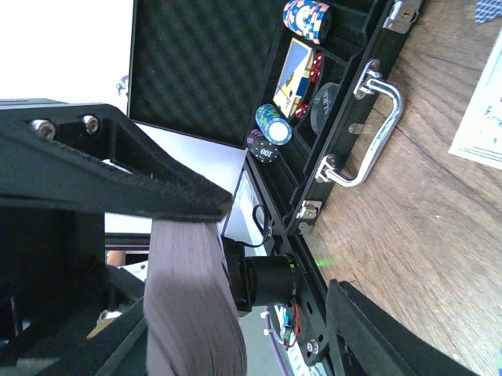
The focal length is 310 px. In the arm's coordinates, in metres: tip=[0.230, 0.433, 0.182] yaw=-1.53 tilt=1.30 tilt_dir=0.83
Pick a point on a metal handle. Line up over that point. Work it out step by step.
Metal handle: at (366, 86)
Going straight down, the gripper lands: right of the image
Gap right in the image ≈ -0.084 m
Gap up in the image ≈ 0.174 m
Image right, in the arm's axes = (cos(yaw), sin(yaw)) = (cos(-1.53), sin(-1.53)) = (0.041, -0.999)
Image up, in the arm's axes = (-sin(yaw), cos(yaw)) = (0.999, 0.041)
Move = gap right * image right + gap up * image up = -0.084 * (0.041, -0.999) + 0.174 * (0.999, 0.041) = (0.170, 0.091) m
Target = tip + move = (0.230, 0.433) + (0.170, 0.091) = (0.400, 0.524) m
Distance to move = sqrt(0.170^2 + 0.091^2) = 0.193 m
Lined up to begin with (within 0.02 m)? 0.193 >= 0.02, so no
